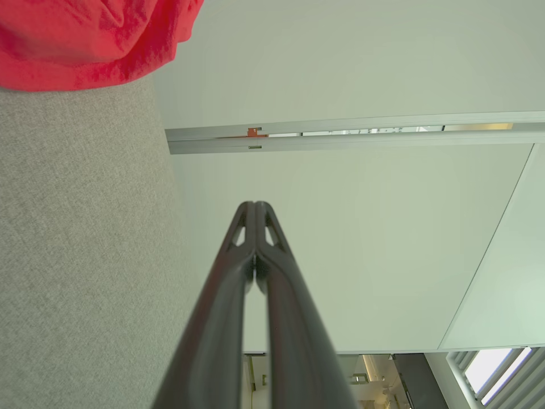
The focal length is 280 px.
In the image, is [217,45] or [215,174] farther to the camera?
[215,174]

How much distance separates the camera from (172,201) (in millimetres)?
407

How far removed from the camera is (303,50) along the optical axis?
626mm

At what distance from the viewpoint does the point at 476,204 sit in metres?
0.857

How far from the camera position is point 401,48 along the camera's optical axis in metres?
0.630

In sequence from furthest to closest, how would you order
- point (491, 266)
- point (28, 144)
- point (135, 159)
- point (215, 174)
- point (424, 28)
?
point (491, 266) > point (215, 174) > point (424, 28) > point (135, 159) > point (28, 144)

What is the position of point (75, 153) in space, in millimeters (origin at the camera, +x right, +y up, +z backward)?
(-150, 39, -196)

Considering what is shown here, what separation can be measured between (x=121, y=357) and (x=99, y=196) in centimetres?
15.6

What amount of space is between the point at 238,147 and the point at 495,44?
0.625m

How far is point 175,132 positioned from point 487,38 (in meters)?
0.753

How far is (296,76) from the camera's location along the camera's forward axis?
65.5 centimetres

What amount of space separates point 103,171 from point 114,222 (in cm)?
4.9

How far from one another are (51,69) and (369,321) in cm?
124.2

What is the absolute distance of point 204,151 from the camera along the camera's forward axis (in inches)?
29.33

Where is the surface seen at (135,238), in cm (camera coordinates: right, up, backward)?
(-14.7, -3.6, -28.7)

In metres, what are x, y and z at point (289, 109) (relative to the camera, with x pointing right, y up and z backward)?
(0.042, 0.239, -0.694)

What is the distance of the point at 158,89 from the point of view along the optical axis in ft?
2.147

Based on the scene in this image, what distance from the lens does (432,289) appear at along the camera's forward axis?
105.1 centimetres

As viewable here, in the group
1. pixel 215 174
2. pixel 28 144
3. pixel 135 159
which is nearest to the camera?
pixel 28 144

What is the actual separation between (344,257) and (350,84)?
54.9 cm

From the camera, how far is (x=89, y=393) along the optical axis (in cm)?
20.8

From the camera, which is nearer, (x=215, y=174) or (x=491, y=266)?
(x=215, y=174)

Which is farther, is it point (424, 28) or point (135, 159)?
point (424, 28)
